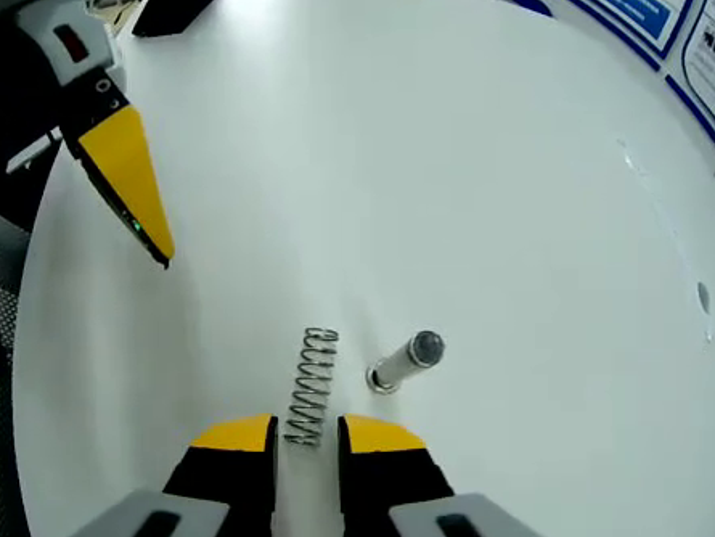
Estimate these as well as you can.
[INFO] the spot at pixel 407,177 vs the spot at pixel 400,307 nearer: the spot at pixel 400,307
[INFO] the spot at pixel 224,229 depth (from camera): 17.2 cm
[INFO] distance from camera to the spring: 14.2 cm
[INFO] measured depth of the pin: 10.3 cm
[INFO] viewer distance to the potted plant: no potted plant in view
